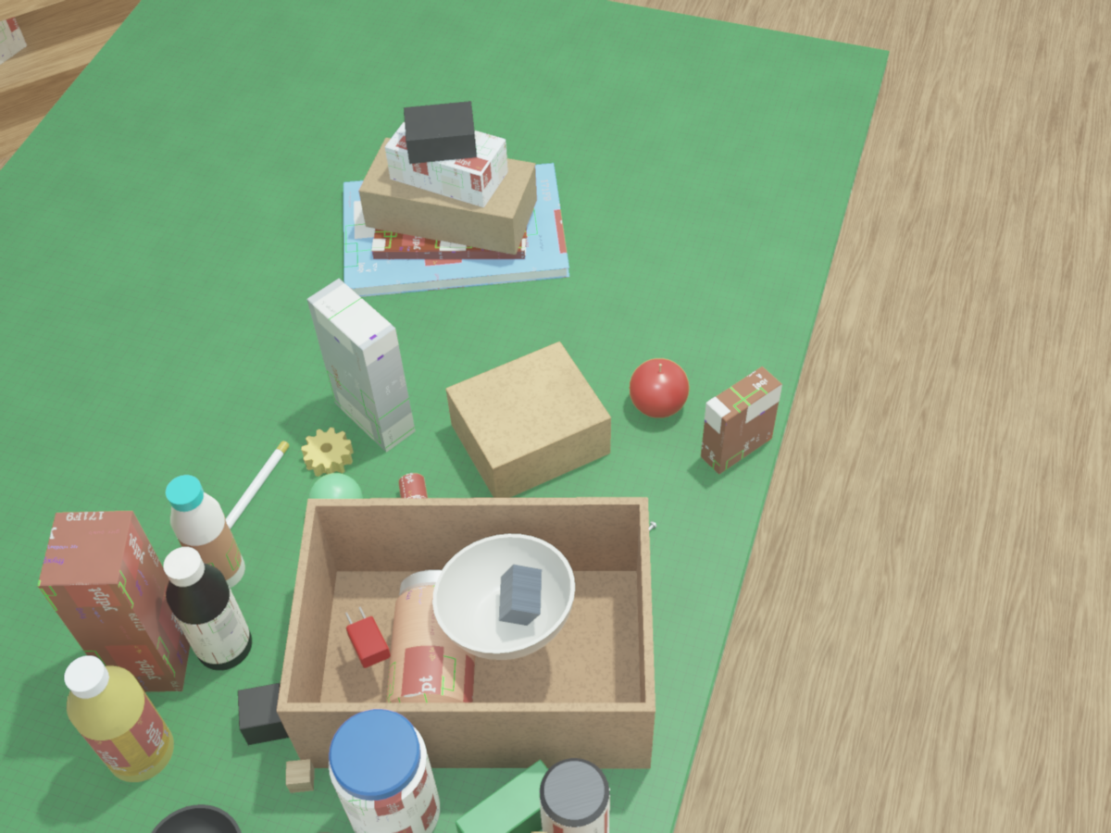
The box seen at (362,364) appears at a camera distance of 47.9 inches.
distance from the jar seen at (383,775) to the box seen at (362,364) is roughly 15.7 inches
Seen from the camera, the bottle seen at (204,528) lies at a depth of 45.4 inches.
From the viewpoint of this photo, the pen seen at (256,484) is 51.0 inches away.
